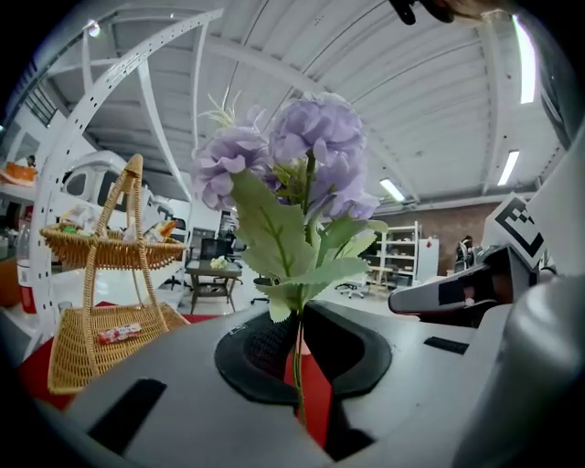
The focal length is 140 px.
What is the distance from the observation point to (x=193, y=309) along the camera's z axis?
4.191 feet

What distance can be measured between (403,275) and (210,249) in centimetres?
467.2

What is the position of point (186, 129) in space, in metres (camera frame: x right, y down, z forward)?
(-0.915, -0.869, 0.807)

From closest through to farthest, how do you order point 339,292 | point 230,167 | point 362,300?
point 230,167, point 362,300, point 339,292

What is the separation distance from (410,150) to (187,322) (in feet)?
10.563

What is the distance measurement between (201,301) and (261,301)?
918mm

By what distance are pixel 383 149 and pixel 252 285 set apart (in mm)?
3640

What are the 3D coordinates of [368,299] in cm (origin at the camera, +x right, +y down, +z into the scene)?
(159.0, 144.5, 263.8)

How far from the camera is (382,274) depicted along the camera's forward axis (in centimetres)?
356.1

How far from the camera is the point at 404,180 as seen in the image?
2.458 metres

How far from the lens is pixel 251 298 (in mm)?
2166

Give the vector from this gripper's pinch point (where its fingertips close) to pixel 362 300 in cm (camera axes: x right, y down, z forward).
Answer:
(139.1, 135.9, 246.2)

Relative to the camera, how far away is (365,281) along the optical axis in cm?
265.5

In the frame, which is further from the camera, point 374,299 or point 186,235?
point 374,299

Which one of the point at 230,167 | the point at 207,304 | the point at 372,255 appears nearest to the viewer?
the point at 230,167

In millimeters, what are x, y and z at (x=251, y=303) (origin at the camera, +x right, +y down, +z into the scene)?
(-687, 1098, 1978)

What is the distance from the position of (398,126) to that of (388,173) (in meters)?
1.356

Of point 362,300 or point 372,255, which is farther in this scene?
point 372,255

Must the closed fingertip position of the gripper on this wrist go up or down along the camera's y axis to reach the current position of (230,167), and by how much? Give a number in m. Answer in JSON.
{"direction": "up", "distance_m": 0.095}

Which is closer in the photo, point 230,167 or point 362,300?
point 230,167

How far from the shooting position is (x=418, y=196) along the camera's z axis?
315.2 centimetres

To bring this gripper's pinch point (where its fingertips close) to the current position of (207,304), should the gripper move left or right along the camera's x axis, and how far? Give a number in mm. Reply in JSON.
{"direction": "left", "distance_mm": 1183}

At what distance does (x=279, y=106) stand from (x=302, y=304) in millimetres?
2321

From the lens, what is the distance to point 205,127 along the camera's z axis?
1.853 meters

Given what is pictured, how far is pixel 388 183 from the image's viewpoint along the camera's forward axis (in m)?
2.439

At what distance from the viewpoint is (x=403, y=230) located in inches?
137.77

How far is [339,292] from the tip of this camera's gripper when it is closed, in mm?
3449
